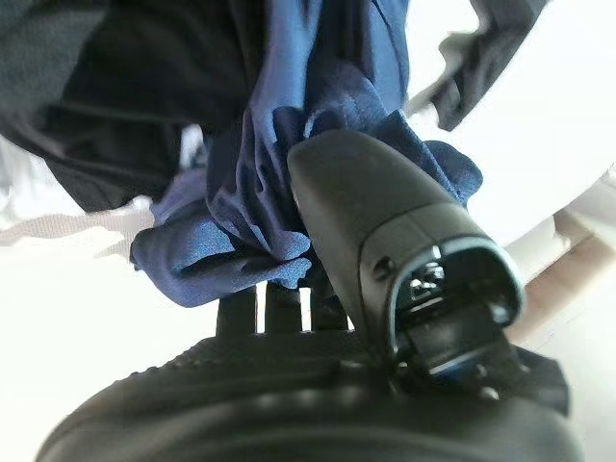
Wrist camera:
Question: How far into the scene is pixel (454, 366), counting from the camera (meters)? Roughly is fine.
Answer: 0.05 meters

